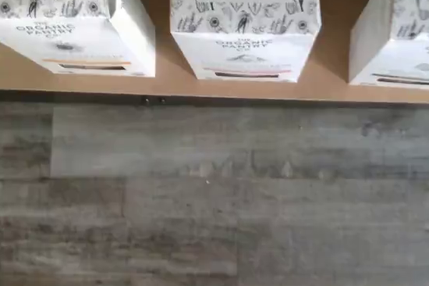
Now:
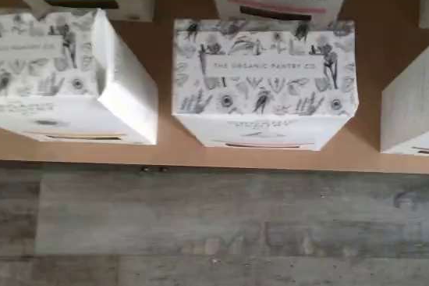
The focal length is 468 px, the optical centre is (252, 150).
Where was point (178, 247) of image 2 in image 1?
[176, 170]
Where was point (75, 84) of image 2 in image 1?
[91, 6]
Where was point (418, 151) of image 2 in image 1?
[377, 78]
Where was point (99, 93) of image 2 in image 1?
[110, 15]
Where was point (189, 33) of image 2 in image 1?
out of view
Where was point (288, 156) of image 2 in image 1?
[270, 87]
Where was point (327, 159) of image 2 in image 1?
[303, 89]
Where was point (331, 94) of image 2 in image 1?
[299, 17]
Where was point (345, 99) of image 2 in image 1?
[310, 20]
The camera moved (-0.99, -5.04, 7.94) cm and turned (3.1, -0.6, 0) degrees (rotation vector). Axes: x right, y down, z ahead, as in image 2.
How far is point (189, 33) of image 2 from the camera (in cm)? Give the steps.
In image 1: out of view, so can't triangulate
Depth: about 30.9 cm
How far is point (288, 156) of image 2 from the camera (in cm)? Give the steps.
In image 1: (270, 87)
Lens distortion: small
Without the rotation = (270, 87) rotated by (-3.1, 0.6, 0) degrees = (275, 113)
Shift in y = 113 - 156 = -43 px
Pixels from centre = 113 - 150 = -37 px
Depth = (focal length * move down - pixels from centre * move ahead) / shift = (468 * (-5.04) - (-37) * 7.94) / (-43) = (-2358.72 - (-293.78)) / (-43) = -2064.94 / (-43) = 48.0 cm
